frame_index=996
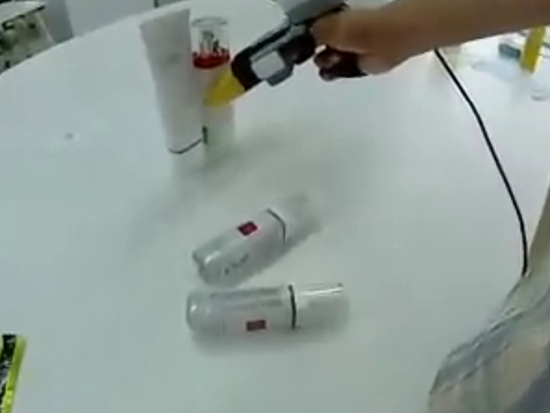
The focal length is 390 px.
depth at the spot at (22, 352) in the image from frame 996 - 273 mm
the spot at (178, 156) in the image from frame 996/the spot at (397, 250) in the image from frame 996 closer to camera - the spot at (397, 250) in the image from frame 996
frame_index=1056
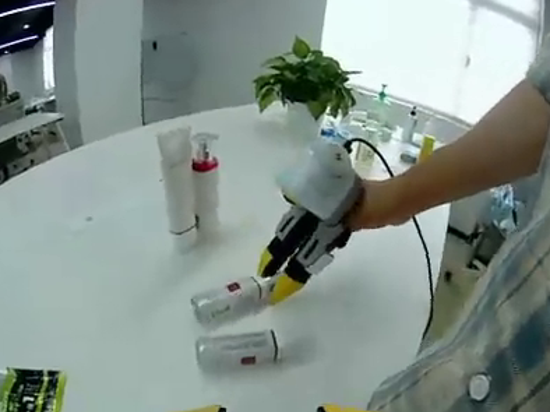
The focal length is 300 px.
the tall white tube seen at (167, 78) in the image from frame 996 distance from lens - 365 mm
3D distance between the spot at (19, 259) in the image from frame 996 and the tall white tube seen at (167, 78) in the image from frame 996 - 246 mm
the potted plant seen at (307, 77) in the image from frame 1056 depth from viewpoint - 969 mm
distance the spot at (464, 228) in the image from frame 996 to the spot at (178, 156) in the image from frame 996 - 319 mm
